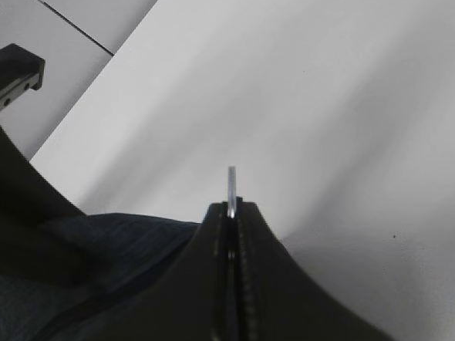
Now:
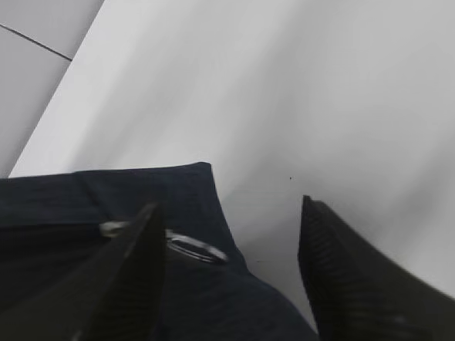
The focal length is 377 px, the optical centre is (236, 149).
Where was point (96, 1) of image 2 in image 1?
[149, 1]
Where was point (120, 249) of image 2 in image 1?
on the gripper
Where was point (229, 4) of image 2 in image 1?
[312, 31]
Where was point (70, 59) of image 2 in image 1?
[113, 54]
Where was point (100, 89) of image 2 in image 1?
[147, 92]
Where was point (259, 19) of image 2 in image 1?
[349, 53]
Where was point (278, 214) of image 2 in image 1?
[369, 269]
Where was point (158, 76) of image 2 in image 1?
[219, 91]
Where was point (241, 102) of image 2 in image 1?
[324, 136]
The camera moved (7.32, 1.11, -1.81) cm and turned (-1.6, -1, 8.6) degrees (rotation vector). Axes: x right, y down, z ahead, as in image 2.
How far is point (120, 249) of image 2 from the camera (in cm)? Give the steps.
Same point in image 1: it moves with the camera, so can't triangulate
Depth by eye ≈ 8.8 cm
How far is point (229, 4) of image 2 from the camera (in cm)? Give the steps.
Same point in image 1: (312, 31)
Lens distortion: small
With the camera's turn undone = (312, 31) rotated by (1.6, 1, -8.6) degrees = (300, 8)
Shift in x = 300 - 229 = 71 px
Pixels from centre = 300 - 236 = 64 px
Depth = (focal length · move right - pixels from centre · move ahead) / shift = (377 · 7.32 - 64 · (-1.81)) / 71 = (2759.64 - (-115.84)) / 71 = 2875.48 / 71 = 40.5 cm
